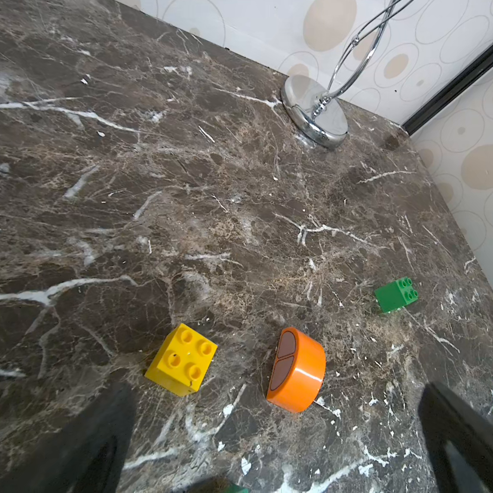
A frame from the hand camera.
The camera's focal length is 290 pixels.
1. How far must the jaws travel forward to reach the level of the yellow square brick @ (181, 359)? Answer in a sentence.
The axial distance from the jaws to the yellow square brick @ (181, 359) is 0.075 metres.
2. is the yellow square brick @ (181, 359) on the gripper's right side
no
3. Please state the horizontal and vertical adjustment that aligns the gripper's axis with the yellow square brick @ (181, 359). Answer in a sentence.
The gripper should go 0.063 metres to the left and 0.069 metres down.
